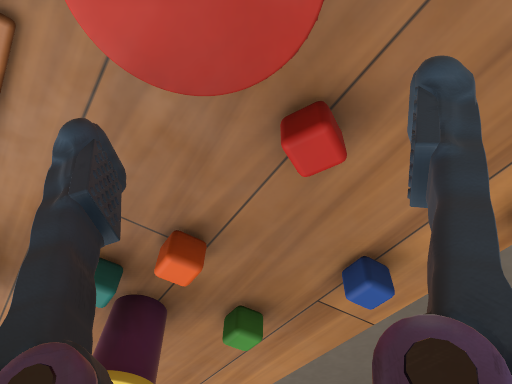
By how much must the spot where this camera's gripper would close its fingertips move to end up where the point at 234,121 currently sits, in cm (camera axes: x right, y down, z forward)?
(-1.4, -2.6, 13.8)

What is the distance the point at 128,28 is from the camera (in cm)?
10.2

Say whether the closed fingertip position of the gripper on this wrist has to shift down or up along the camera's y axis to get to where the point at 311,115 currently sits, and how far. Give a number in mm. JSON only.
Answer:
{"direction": "up", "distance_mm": 25}

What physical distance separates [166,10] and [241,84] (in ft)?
0.090

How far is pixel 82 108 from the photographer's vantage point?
10.58 inches

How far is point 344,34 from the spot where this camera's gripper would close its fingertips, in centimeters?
13.1

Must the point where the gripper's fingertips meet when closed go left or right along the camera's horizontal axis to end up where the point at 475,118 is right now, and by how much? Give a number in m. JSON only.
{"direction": "right", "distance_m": 0.056}

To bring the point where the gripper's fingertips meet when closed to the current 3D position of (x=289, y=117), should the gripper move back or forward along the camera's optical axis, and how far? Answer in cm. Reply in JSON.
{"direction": "forward", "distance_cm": 12.5}

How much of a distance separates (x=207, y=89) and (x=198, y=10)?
0.022 m

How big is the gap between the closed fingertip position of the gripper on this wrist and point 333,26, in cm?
12.8

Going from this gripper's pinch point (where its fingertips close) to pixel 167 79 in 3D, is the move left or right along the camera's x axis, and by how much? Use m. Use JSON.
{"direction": "left", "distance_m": 0.025}

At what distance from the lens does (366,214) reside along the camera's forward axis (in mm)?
328

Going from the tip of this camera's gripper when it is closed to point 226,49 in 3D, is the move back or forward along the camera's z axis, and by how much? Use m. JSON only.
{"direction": "back", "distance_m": 0.028}

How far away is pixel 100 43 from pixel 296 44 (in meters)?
0.053

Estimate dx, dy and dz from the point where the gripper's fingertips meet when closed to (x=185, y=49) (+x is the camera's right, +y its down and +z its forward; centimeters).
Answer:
(-1.8, -1.6, -2.8)

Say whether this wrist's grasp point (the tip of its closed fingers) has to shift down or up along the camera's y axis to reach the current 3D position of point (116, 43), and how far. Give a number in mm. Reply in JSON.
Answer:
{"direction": "up", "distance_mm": 17}

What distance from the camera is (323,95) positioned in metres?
0.257

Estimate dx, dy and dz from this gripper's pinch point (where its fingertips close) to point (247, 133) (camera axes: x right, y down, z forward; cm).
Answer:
(-0.5, -1.9, 14.4)

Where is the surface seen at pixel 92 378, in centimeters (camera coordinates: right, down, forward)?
(-2.8, 3.2, 6.7)

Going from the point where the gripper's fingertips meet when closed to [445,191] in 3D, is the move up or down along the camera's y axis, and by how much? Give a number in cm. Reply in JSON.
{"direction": "down", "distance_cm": 2.3}
